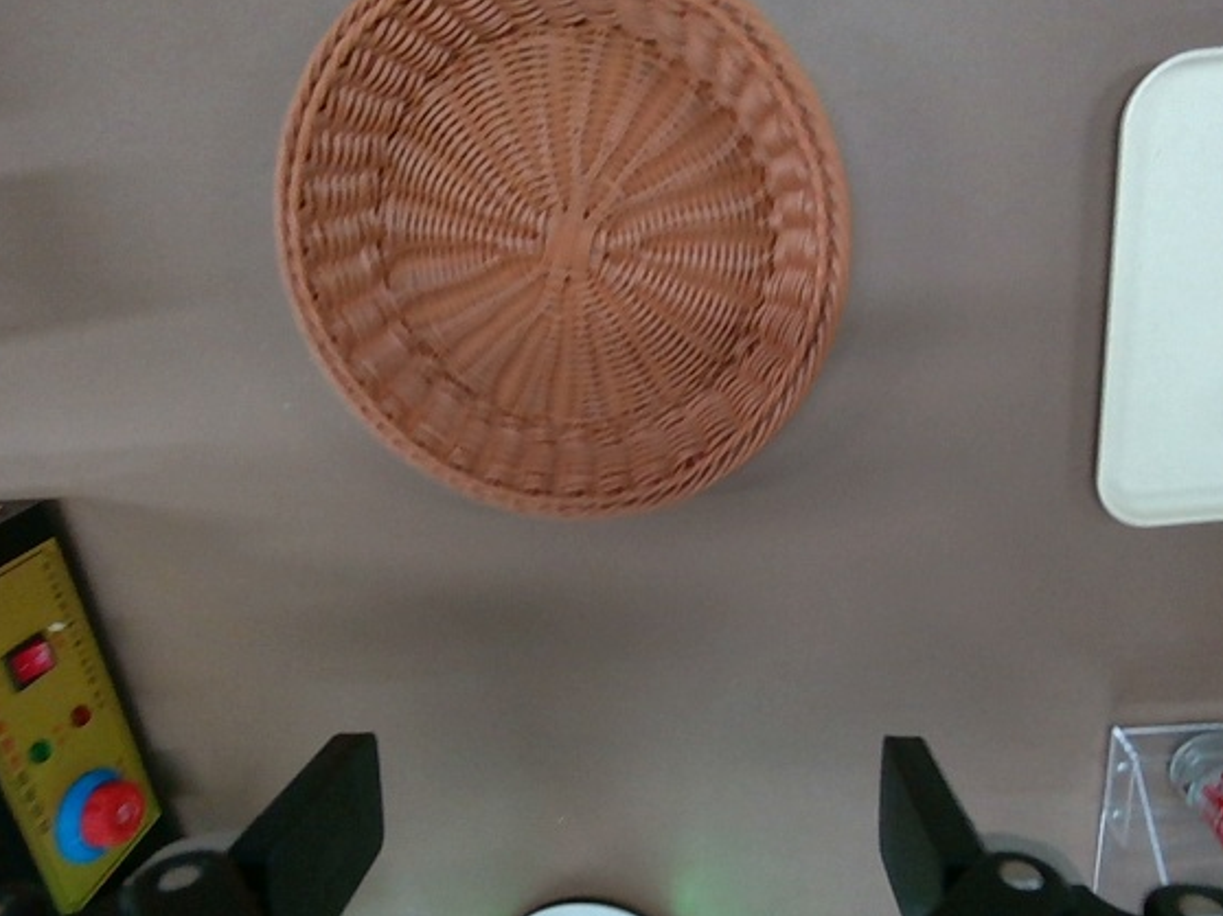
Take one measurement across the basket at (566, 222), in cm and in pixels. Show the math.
Real span ≈ 28.5 cm
Edges: (279, 227), (847, 227)
Apparent span = 847 − 279 = 568 px
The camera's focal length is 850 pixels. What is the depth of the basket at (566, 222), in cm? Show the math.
Distance from the camera = focal length × real span / apparent span = 850 × 28.5 / 568 = 42.6 cm
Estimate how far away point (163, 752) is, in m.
0.63
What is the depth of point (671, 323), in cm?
48.1
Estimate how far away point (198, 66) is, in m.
0.45
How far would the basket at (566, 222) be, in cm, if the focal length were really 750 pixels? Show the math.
Distance from the camera = focal length × real span / apparent span = 750 × 28.5 / 568 = 37.6 cm
